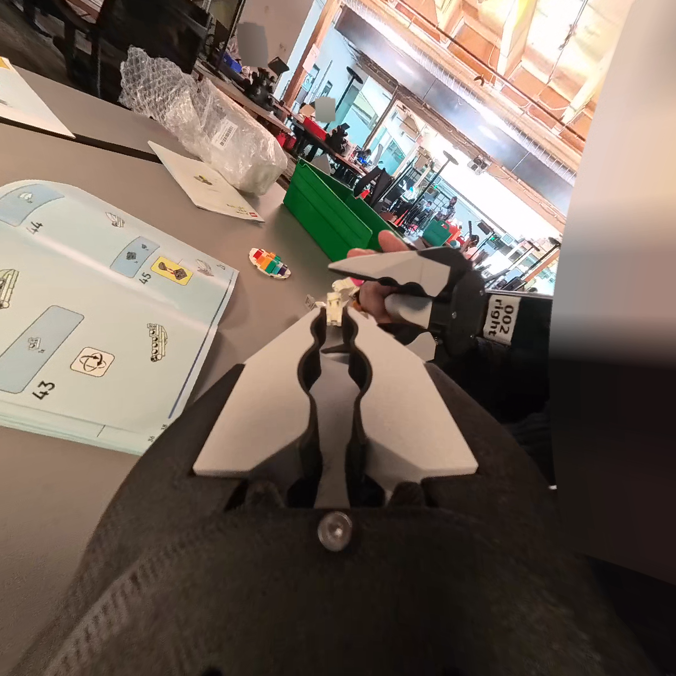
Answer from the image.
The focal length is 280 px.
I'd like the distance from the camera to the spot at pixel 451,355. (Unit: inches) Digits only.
9.5
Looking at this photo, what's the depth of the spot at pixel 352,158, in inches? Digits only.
181.5
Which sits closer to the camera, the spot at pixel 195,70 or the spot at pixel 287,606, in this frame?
spot at pixel 287,606
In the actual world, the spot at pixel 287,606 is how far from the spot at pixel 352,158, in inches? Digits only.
214.6
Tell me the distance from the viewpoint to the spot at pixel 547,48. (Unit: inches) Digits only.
157.2
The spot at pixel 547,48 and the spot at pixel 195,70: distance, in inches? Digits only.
193.2
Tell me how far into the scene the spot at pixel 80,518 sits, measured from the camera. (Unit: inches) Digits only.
5.2
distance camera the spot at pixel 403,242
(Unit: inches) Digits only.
11.2
